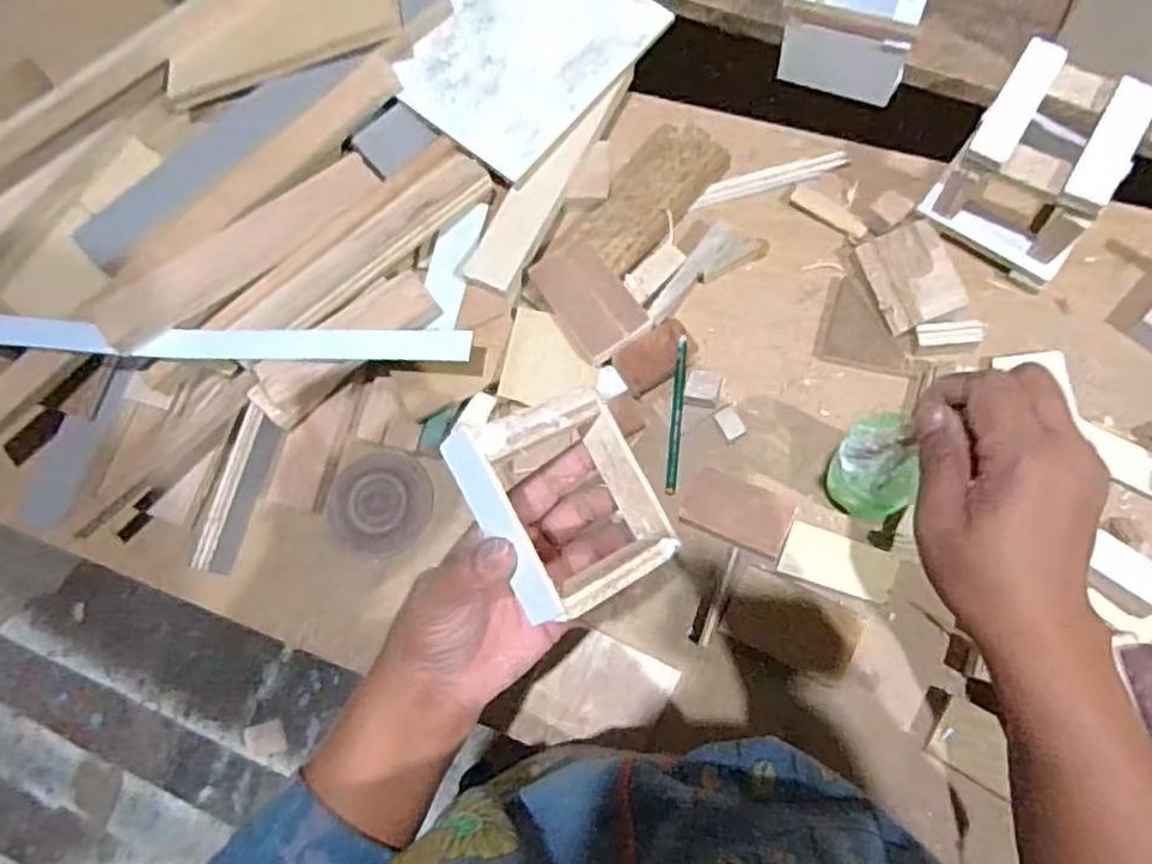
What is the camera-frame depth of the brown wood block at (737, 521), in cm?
51.1
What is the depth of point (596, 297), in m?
0.53
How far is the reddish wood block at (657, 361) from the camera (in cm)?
53.4
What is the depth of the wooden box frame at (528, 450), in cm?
32.0
